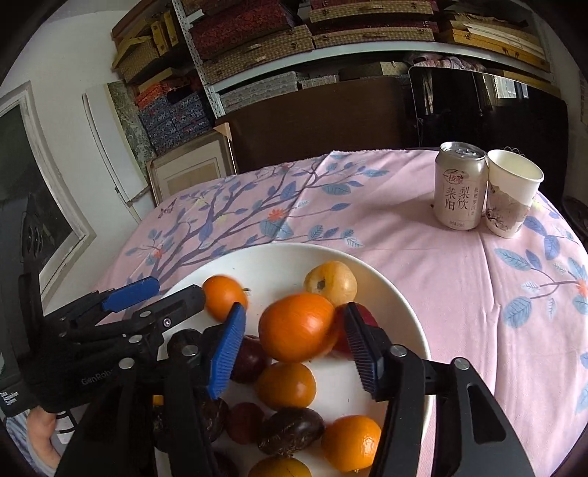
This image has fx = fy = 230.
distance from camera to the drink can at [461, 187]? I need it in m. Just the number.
0.181
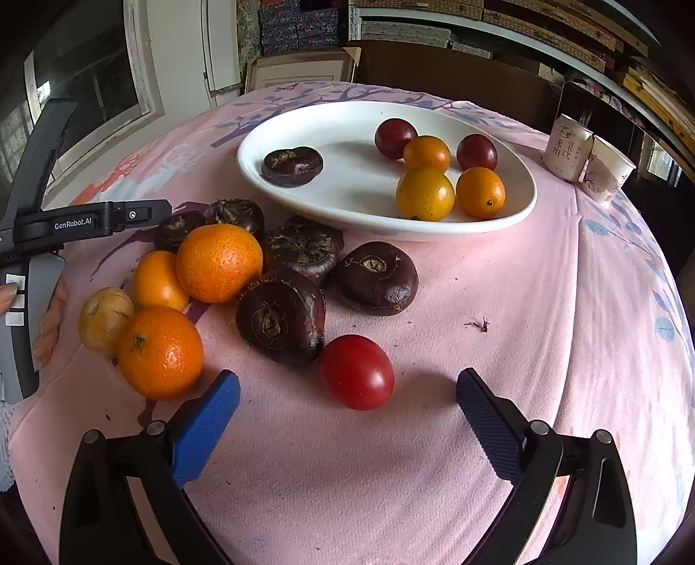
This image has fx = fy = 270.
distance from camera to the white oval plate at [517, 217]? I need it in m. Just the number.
0.135
